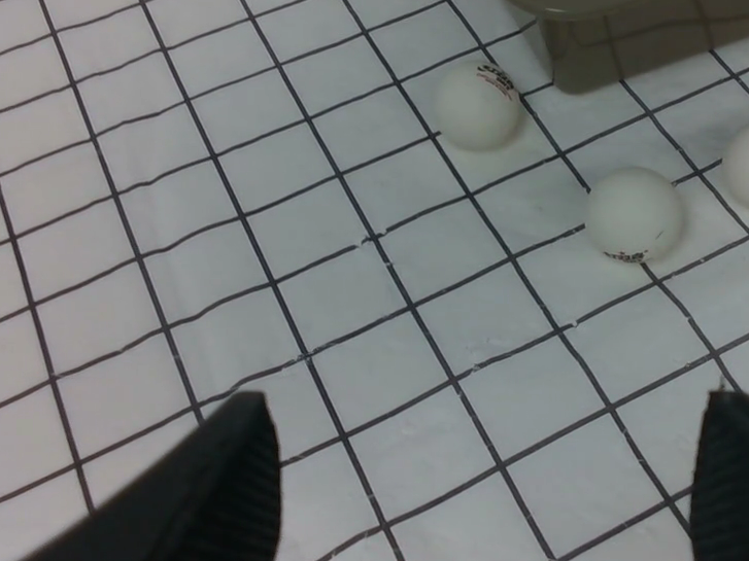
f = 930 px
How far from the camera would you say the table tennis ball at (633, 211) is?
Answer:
0.376m from the camera.
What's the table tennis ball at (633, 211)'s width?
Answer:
My estimate is 0.039m.
